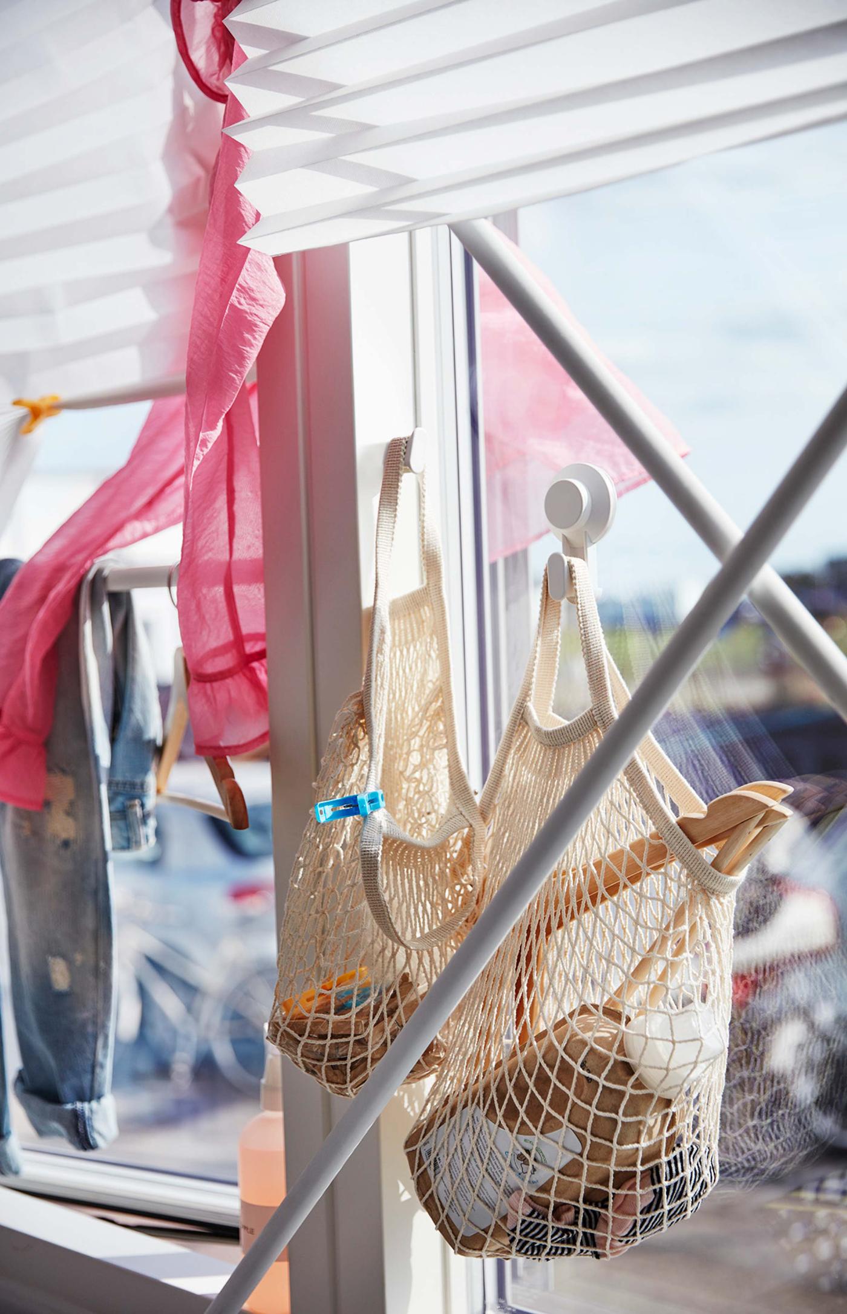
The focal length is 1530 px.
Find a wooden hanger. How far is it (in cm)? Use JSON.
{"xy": [650, 854], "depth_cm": 125.6}
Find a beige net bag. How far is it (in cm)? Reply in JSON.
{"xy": [591, 992], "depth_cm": 125.7}
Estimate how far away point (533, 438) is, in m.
1.621
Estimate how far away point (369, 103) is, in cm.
123.2
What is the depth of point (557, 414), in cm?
159.7
